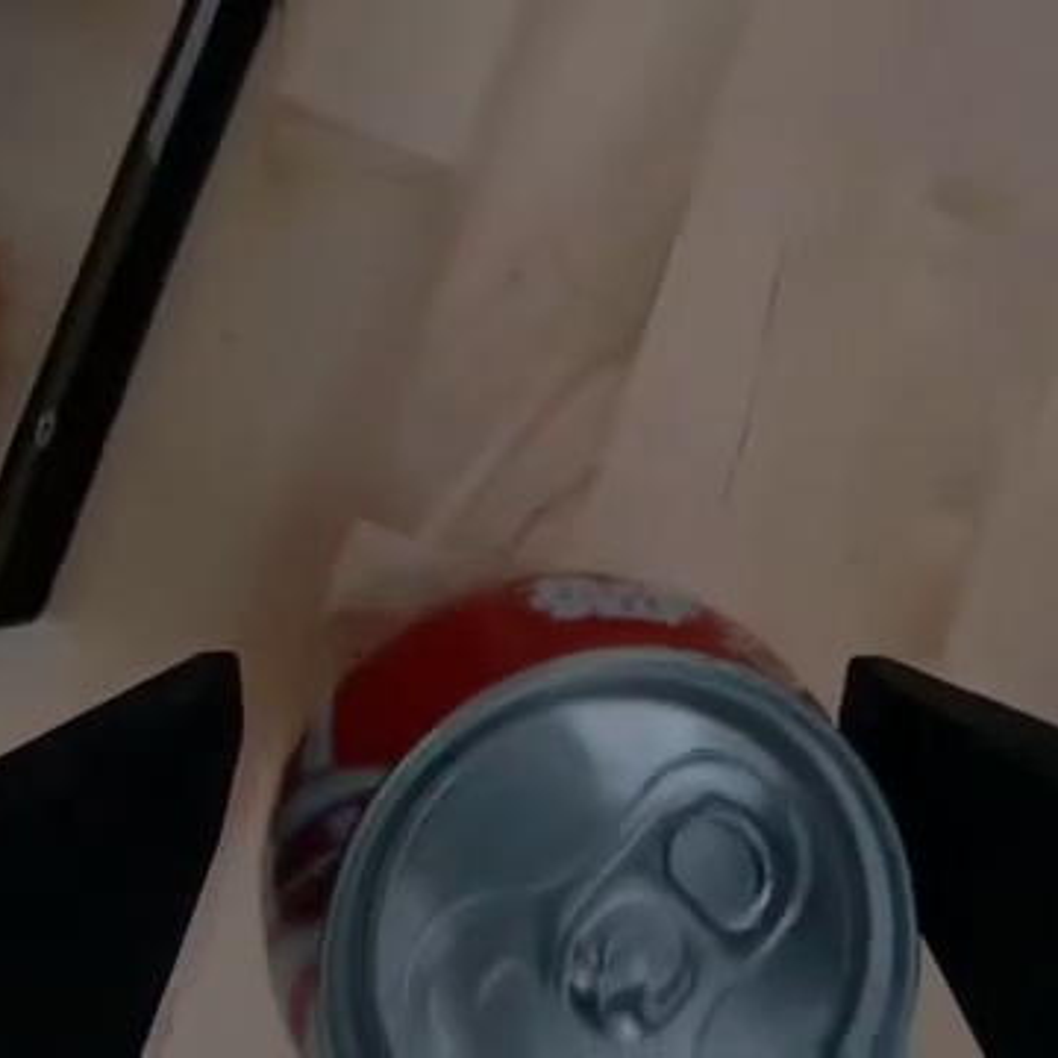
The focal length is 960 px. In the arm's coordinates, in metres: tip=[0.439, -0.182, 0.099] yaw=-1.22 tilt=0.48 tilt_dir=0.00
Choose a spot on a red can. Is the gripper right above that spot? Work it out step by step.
Red can: at (618, 853)
Spot straight below the gripper: (551, 703)
Error right in the picture ≈ 0.002 m
Error up in the picture ≈ -0.012 m
Picture right, in the arm's axes = (cos(yaw), sin(yaw)) = (cos(-1.22), sin(-1.22)) = (0.344, -0.939)
Picture up, in the arm's axes = (-sin(yaw), cos(yaw)) = (0.939, 0.344)
Move = error right × picture right + error up × picture up = 0.002 × (0.344, -0.939) + (-0.012) × (0.939, 0.344) = (-0.011, -0.006) m
Target = tip + move = (0.439, -0.182) + (-0.011, -0.006) = (0.428, -0.188) m
Length of the move = √((-0.011)² + (-0.006)²) = 0.013 m
Lined up (within 0.02 m)? 0.013 < 0.02, so yes
